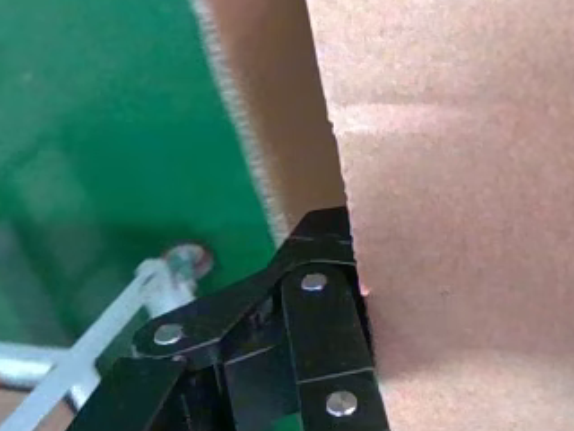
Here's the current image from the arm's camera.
Measured from the camera, the farther of pixel <121, 92> and pixel <70, 250> is pixel <70, 250>.
Relative to pixel <282, 52>, pixel <119, 221> is further back by 145 centimetres.
Pixel <88, 302> lies at roughly 200 centimetres from the camera.
